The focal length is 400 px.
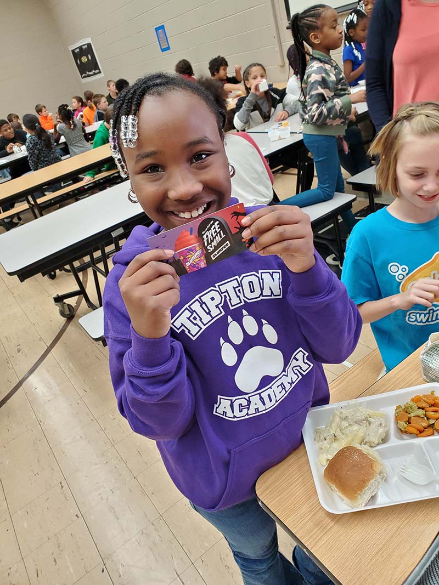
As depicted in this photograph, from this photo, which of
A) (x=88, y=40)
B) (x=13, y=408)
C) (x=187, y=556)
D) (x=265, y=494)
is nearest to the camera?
(x=265, y=494)

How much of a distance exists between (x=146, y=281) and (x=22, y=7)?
1385cm

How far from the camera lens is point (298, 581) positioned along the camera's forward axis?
1.17 meters

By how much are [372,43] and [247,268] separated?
1.70m

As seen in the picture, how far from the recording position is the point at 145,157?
65cm

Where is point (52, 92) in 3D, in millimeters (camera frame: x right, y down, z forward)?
(-5056, -6061, 12016)

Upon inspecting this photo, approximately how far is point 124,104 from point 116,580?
5.75 ft

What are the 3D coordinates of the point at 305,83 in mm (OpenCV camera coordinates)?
(552, -1336, 2537)

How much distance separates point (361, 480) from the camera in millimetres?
725

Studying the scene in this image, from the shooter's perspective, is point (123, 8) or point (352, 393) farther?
point (123, 8)

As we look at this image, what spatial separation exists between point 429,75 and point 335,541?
1.88 meters

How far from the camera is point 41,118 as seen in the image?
9391mm

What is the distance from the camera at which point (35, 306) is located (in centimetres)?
399

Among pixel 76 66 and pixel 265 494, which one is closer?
pixel 265 494

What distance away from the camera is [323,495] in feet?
2.44

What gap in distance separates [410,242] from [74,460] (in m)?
2.00

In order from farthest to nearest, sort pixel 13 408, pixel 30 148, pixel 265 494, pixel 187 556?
pixel 30 148 → pixel 13 408 → pixel 187 556 → pixel 265 494

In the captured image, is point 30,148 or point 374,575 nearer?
point 374,575

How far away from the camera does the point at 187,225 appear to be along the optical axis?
626 mm

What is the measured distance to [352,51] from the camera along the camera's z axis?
3.91 metres

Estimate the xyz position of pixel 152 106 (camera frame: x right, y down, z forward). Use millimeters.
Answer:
(-110, -304, 649)

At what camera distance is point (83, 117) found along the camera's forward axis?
8.61 metres

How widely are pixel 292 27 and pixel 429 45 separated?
3.68 feet
